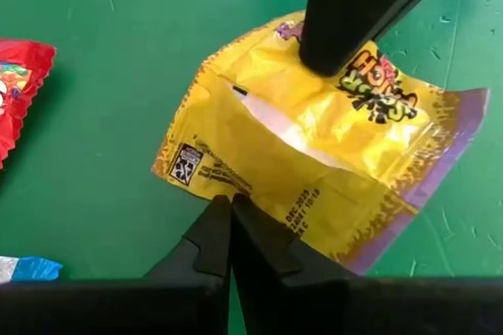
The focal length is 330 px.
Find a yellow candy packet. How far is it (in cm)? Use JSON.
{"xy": [339, 147], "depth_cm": 8.2}
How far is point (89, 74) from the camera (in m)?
0.128
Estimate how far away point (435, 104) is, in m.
0.087
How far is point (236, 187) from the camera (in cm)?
9.9
